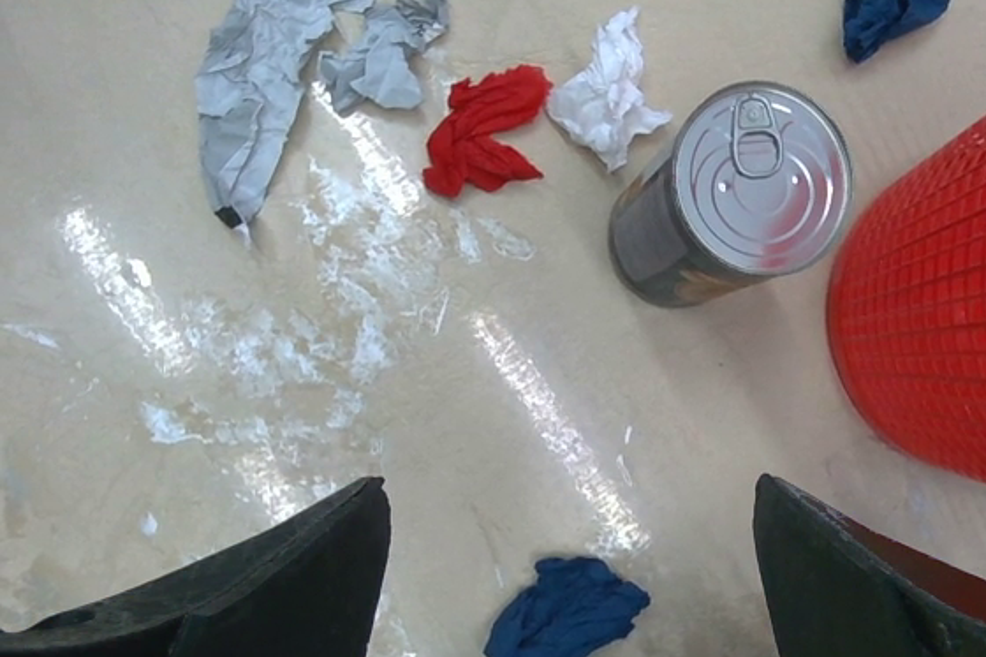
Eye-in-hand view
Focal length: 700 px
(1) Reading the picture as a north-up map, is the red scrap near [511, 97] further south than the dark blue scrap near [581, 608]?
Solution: no
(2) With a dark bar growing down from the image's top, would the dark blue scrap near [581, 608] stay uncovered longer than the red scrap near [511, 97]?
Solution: yes
